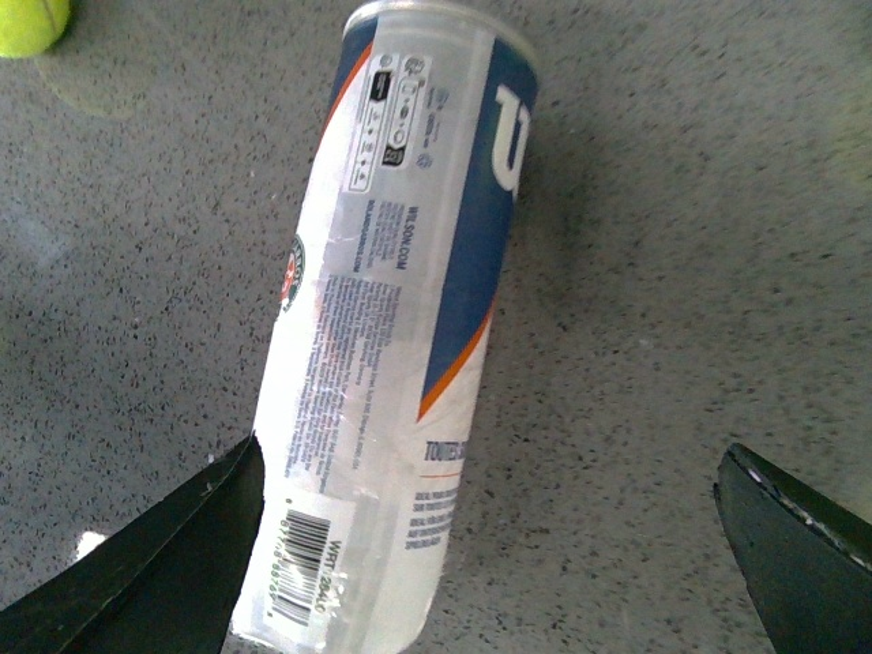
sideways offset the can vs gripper 2.4 cm left
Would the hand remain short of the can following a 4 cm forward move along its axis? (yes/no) yes
